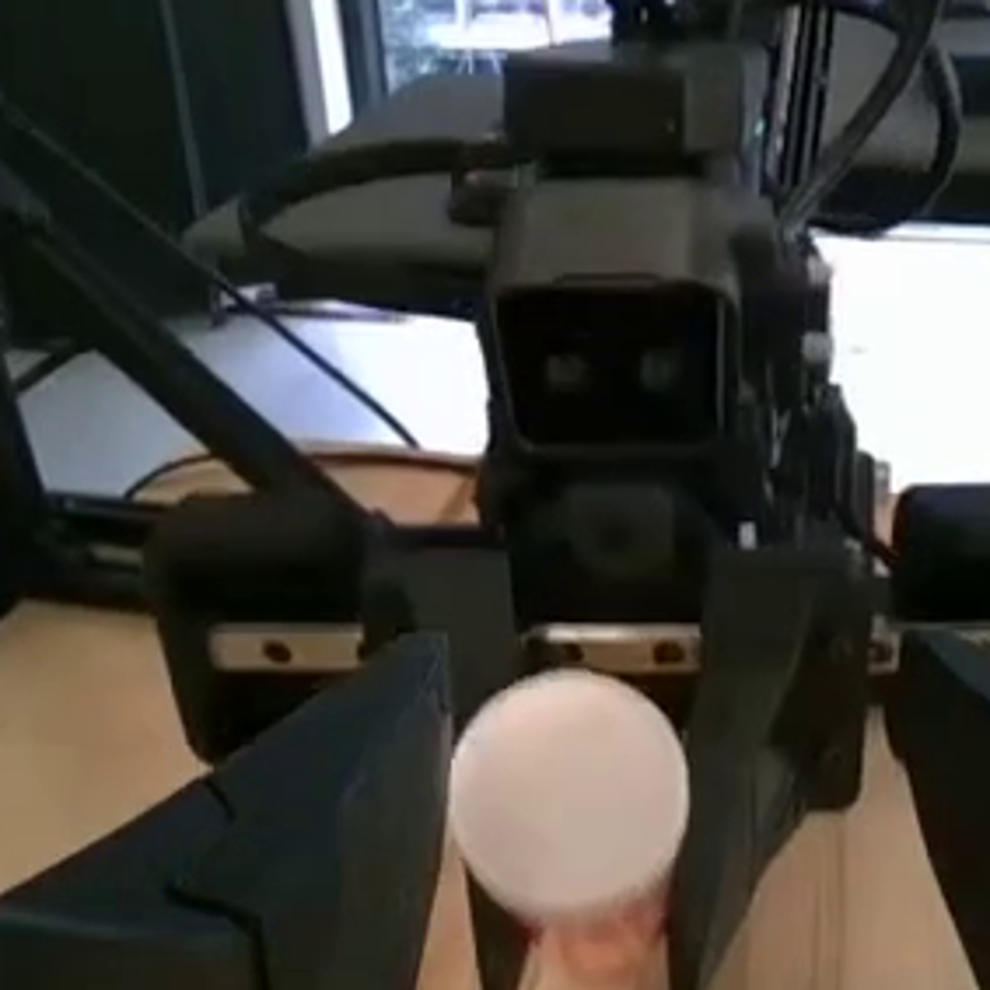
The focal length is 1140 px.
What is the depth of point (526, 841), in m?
0.122
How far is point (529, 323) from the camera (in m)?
0.215
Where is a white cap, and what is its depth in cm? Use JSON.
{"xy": [568, 795], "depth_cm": 12.3}
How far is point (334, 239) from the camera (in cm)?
86.6
